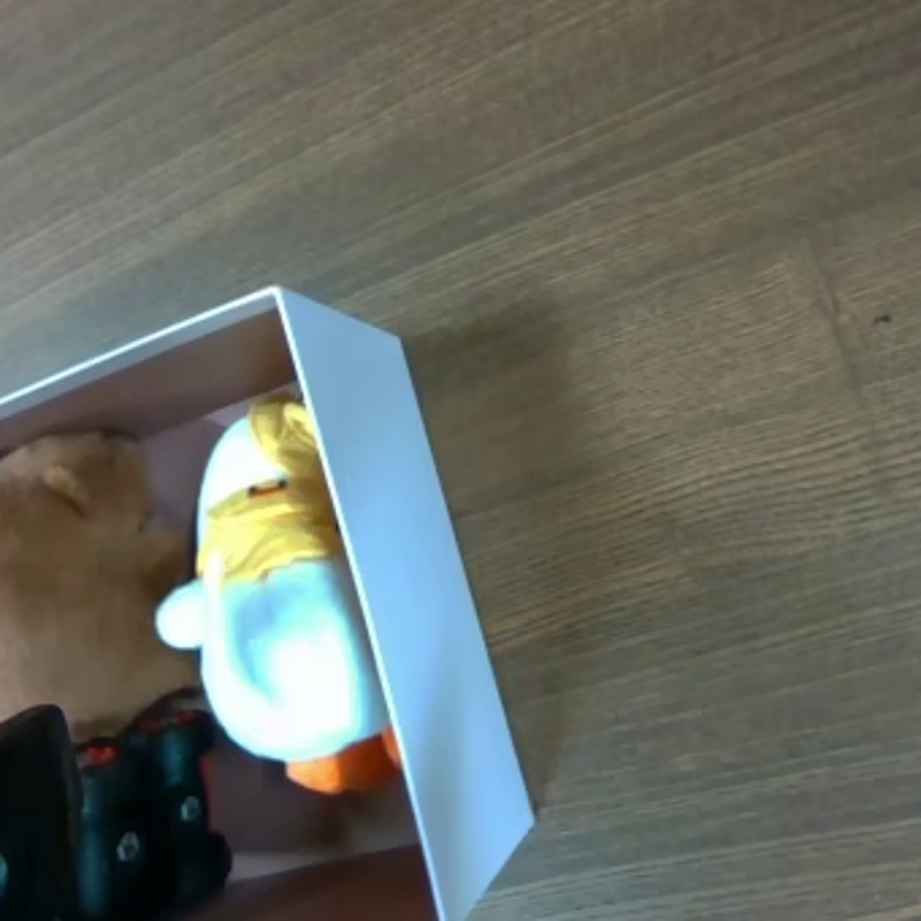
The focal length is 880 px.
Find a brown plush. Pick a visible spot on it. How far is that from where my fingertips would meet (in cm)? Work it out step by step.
Where the fingertips would meet: pixel (518, 753), depth ≈ 9.5 cm
Brown plush: pixel (55, 553), depth ≈ 29.2 cm
Ahead = object depth - fingertip depth = 29.2 - 9.5 = 19.7 cm
Right of the fingertips ≈ -15.5 cm
Down from the fingertips ≈ 0.7 cm
Distance = √(ahead² + right² + down²) = √(19.7² + (-15.5)² + 0.7²) = 25.1 cm
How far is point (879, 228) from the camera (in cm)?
30.4
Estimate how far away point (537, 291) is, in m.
0.336
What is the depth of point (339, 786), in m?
0.298
